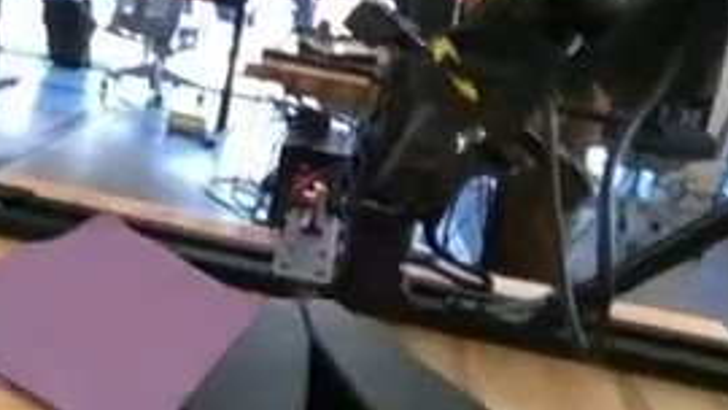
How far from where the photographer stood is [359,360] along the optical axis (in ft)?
0.289

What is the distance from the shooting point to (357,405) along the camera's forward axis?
3.13 inches

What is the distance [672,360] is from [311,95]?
1.567m

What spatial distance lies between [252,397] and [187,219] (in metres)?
0.789

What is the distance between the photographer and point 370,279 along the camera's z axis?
29.42 inches

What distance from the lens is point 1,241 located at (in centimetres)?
72.9

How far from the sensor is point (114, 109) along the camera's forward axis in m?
4.857

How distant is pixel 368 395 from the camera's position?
7.9 cm

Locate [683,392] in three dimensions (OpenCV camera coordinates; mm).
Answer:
(252, 150, 746)

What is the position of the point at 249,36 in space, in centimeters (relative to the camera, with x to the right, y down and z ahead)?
(-59.2, -85.7, 440.1)

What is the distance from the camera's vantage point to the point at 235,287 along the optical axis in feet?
2.445

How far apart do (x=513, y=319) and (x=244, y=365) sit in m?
0.686

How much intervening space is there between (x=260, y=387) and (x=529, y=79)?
0.455 metres

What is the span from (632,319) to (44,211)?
0.540 metres

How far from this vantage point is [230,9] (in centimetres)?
427.3

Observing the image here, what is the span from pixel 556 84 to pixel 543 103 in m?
0.013

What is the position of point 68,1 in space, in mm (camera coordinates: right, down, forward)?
(-1614, -1115, 4582)

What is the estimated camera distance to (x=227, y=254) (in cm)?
77.6
